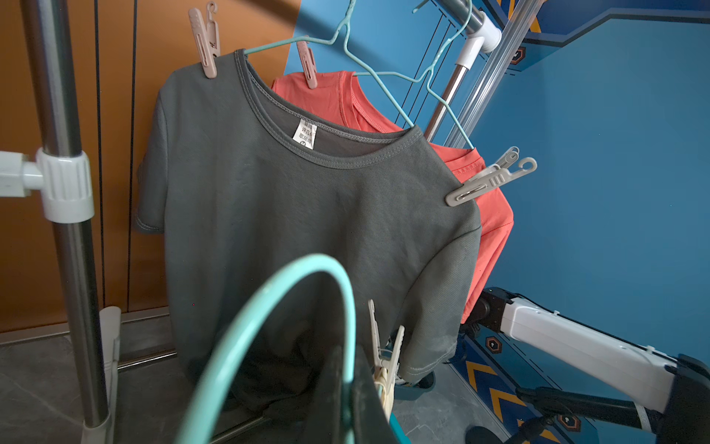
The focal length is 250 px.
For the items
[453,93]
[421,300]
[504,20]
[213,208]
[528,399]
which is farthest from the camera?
[504,20]

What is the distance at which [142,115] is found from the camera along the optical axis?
36.7cm

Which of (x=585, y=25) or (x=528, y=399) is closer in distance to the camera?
(x=528, y=399)

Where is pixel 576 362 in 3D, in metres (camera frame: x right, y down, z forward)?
(0.331, 0.195, 0.358)

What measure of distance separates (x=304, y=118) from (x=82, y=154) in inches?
7.33

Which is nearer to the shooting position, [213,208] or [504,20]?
[213,208]

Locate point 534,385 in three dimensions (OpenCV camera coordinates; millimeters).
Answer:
(486, 406, 642)

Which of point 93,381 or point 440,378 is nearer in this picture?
point 93,381

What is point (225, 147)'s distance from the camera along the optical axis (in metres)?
0.29

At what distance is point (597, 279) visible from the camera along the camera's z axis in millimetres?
558

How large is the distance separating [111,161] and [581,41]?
986 millimetres

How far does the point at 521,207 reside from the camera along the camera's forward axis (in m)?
0.68

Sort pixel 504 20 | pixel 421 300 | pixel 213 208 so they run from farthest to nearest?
pixel 504 20 > pixel 213 208 > pixel 421 300

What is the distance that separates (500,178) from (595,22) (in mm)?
666

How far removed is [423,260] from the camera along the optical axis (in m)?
0.28

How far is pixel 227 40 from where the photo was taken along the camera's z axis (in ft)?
1.23

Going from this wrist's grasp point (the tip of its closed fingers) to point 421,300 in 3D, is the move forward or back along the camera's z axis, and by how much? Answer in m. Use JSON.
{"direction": "forward", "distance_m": 0.183}

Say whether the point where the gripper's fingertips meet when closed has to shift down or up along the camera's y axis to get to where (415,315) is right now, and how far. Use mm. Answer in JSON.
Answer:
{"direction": "down", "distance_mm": 54}

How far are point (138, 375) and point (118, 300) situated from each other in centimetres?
15.6

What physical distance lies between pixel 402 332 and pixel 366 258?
8.4cm

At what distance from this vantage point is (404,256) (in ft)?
0.96

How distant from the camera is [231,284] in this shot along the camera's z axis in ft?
1.28

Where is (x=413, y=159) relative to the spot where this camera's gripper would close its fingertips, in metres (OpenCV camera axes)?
(0.068, -0.107, 0.160)

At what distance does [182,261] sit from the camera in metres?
0.34

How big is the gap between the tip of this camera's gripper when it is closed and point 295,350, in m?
0.41

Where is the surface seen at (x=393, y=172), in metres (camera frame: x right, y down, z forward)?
(0.049, -0.045, 0.265)

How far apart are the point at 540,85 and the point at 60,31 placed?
2.849ft
